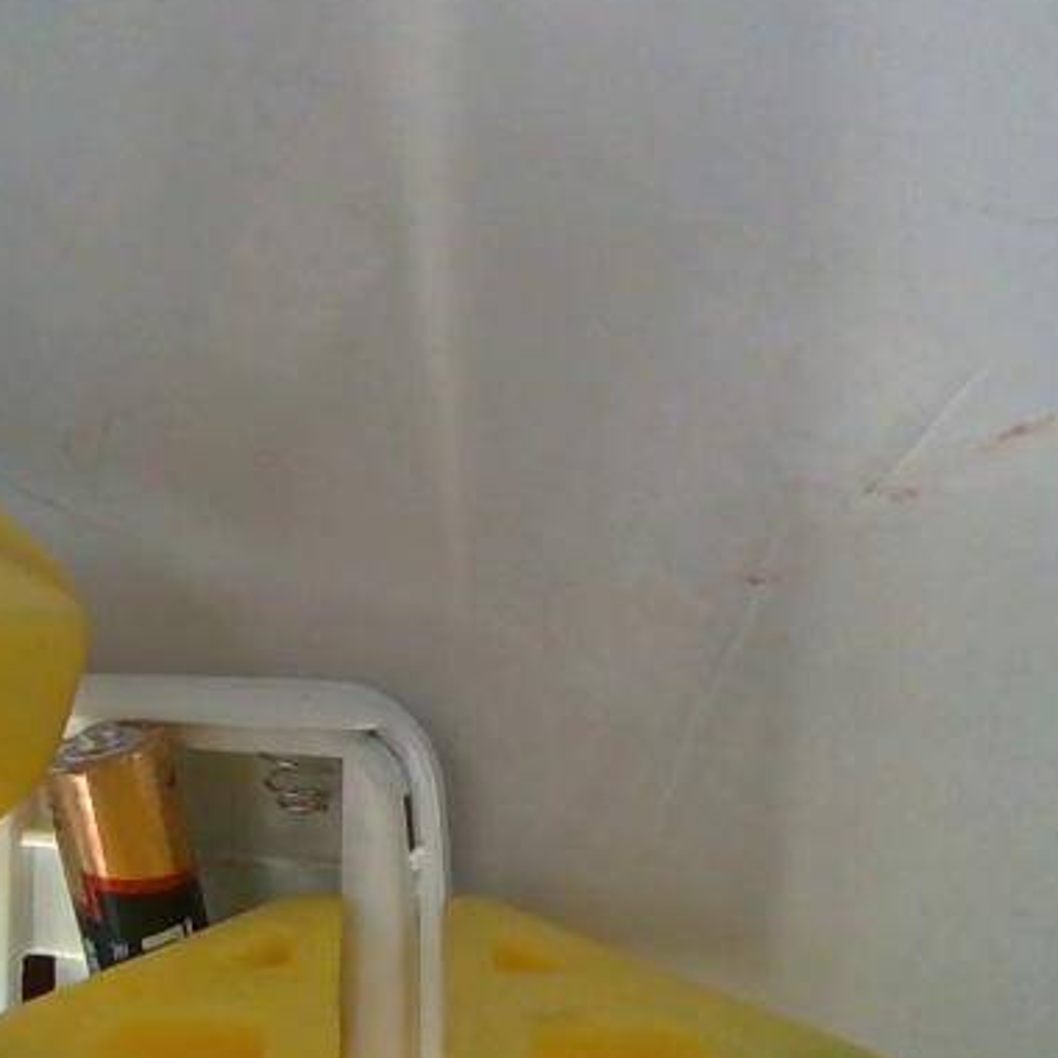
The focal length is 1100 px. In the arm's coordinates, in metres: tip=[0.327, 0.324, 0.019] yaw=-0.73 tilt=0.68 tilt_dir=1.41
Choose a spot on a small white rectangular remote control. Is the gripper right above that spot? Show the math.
Small white rectangular remote control: at (416, 839)
Where the gripper would land: (397, 950)
Offset right in the image ≈ 0.004 m
Offset up in the image ≈ 0.010 m
Image right, in the arm's axes = (cos(yaw), sin(yaw)) = (cos(-0.73), sin(-0.73)) = (0.745, -0.667)
Image up, in the arm's axes = (-sin(yaw), cos(yaw)) = (0.667, 0.745)
Move = offset right × image right + offset up × image up = 0.004 × (0.745, -0.667) + 0.010 × (0.667, 0.745) = (0.010, 0.005) m
Goal = tip + move = (0.327, 0.324) + (0.010, 0.005) = (0.337, 0.329) m
Distance to move = √(0.010² + 0.005²) = 0.011 m
Lined up (within 0.02 m)? 0.011 < 0.02, so yes
